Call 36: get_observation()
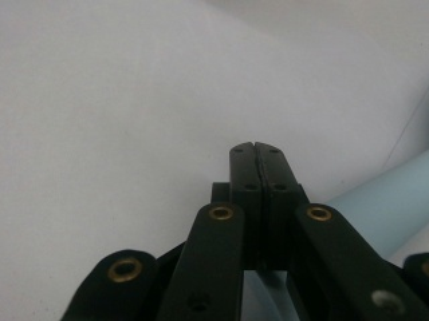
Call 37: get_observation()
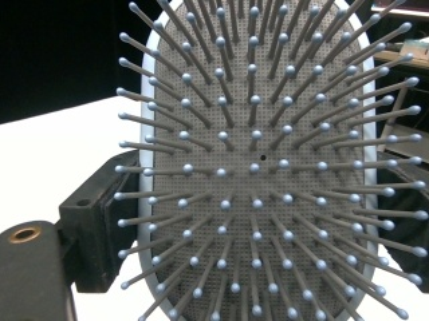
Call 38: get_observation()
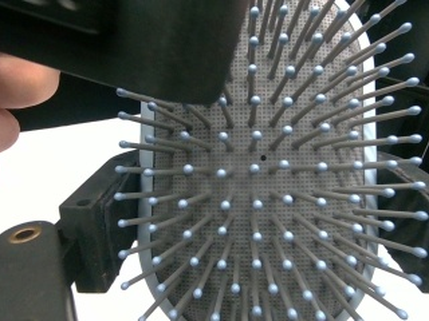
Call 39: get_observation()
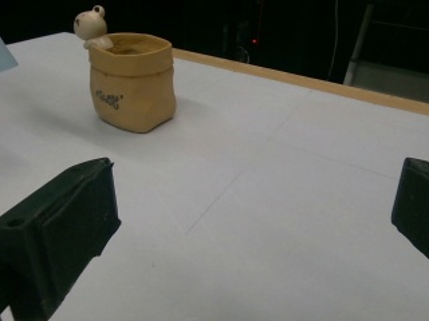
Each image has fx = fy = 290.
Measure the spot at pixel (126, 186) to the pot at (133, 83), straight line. 0.093 metres
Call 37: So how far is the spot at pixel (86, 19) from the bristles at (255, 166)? 1.325 metres
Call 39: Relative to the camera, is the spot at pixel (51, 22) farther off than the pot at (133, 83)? yes
